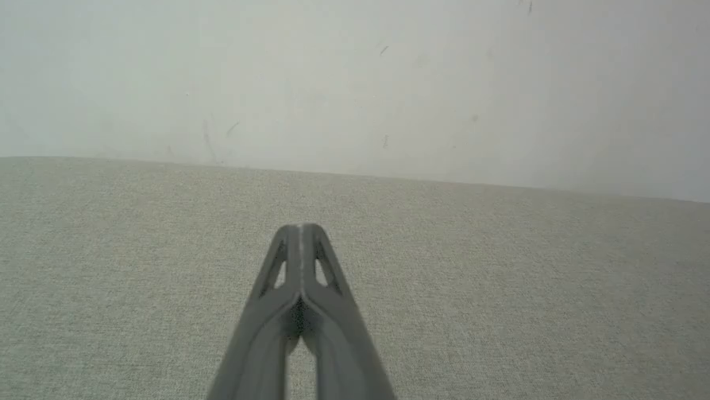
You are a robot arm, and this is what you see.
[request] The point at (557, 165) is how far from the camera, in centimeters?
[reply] Estimated at 66.1 cm.
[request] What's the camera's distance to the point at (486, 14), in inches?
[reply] About 20.2 in.
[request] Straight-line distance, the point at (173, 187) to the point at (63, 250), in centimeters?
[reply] 12.2 cm
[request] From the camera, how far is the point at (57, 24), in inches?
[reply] Close to 17.8 in.
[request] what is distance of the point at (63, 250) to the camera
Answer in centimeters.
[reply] I'd say 26.9 cm.
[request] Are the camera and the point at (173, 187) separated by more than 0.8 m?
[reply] No.
